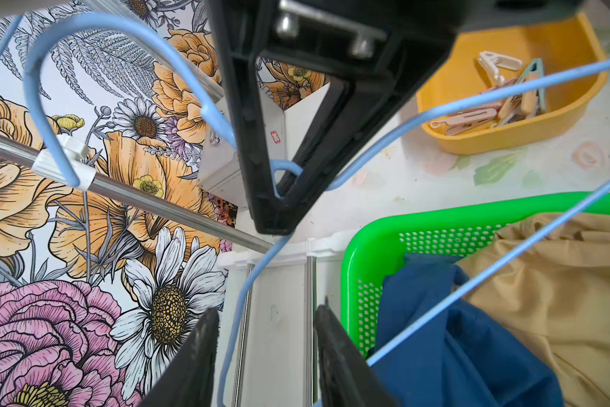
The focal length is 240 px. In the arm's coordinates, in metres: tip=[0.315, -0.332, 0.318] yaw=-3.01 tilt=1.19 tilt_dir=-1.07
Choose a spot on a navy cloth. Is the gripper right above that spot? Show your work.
Navy cloth: pixel (461, 363)
Going straight down, the gripper lands at: (399, 336)
Offset right in the image ~ 0.031 m
Offset up in the image ~ -0.015 m
Image right, in the arm's axes = (cos(yaw), sin(yaw)) = (cos(-3.01), sin(-3.01)) = (-0.991, -0.131)
Image up, in the arm's axes = (-sin(yaw), cos(yaw)) = (0.131, -0.991)
Move = offset right * image right + offset up * image up = 0.031 * (-0.991, -0.131) + (-0.015) * (0.131, -0.991) = (-0.033, 0.011) m
Goal = tip + move = (0.315, -0.332) + (-0.033, 0.011) = (0.282, -0.321) m
Length of the move = sqrt((-0.033)**2 + 0.011**2) = 0.035 m
Lined up (within 0.02 m)? 0.035 >= 0.02, so no
